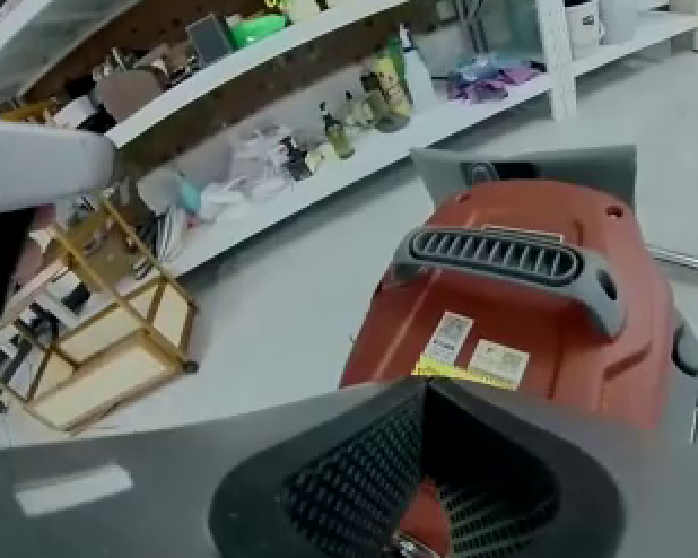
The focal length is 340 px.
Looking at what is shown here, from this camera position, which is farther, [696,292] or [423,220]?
[423,220]

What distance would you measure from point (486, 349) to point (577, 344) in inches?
1.97

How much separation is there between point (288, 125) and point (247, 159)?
35.5cm

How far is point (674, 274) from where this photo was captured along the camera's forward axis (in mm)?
469

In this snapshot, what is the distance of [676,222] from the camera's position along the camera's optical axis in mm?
524

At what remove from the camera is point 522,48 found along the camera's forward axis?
1.074m

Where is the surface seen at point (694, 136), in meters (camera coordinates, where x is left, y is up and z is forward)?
(-0.995, 0.396, 0.611)

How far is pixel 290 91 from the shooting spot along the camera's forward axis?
52.81 inches

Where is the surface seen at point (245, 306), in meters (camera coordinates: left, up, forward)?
(0.316, -0.084, 1.059)

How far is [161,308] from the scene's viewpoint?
101.0 cm

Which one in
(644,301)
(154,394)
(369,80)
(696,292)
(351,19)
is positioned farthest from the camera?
(369,80)

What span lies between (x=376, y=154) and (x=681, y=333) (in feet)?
2.994

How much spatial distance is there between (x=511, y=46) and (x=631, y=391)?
154.1cm

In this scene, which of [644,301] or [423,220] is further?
[423,220]

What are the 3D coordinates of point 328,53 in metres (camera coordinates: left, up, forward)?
(0.124, 0.937, 1.262)

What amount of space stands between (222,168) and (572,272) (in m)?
1.601

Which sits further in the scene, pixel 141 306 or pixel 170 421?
pixel 141 306

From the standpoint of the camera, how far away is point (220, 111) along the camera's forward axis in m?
1.355

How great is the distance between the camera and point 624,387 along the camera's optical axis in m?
0.138

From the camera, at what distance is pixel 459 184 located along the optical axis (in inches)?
14.43

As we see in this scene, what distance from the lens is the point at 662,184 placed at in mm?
595

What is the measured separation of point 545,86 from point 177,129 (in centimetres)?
148.2

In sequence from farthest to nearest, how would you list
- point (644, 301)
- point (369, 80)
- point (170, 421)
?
point (369, 80) > point (170, 421) > point (644, 301)
